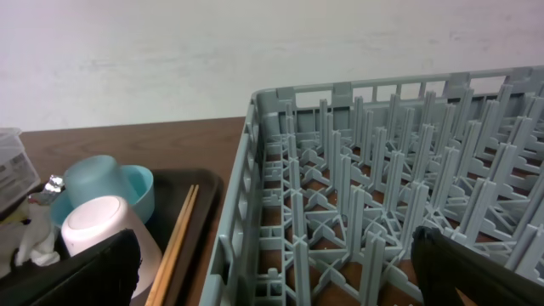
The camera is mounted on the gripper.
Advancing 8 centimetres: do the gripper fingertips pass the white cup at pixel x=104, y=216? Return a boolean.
false
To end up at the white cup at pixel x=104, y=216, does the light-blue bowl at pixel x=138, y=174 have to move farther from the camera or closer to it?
closer
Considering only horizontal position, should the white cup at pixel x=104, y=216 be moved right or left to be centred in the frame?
right
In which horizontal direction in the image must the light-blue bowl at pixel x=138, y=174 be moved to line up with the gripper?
right
